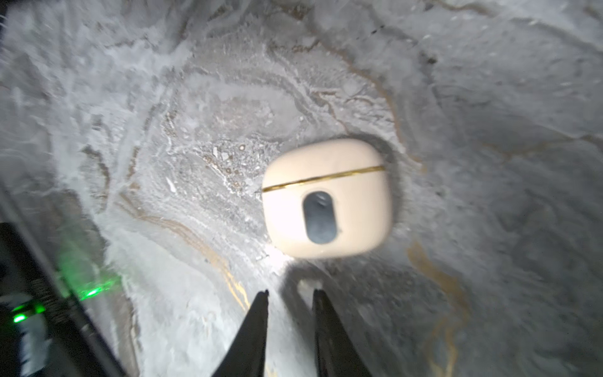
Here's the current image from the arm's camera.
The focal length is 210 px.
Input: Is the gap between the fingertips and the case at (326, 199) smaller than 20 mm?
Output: No
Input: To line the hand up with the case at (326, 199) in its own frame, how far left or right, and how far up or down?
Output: Right: 15 mm and up: 46 mm
